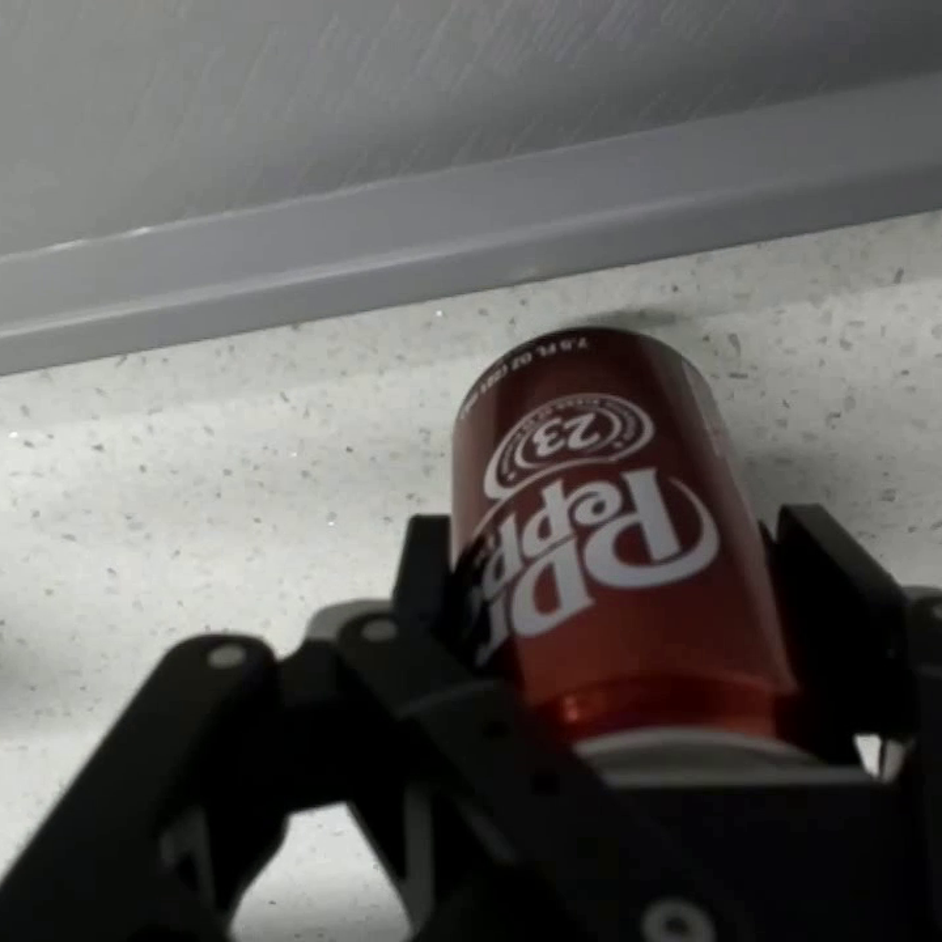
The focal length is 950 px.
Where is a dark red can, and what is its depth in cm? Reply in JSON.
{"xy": [614, 554], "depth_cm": 13.7}
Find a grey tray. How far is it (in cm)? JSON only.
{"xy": [84, 181], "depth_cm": 19.5}
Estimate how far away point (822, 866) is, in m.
0.083
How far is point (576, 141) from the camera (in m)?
0.186
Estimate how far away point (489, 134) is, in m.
0.186
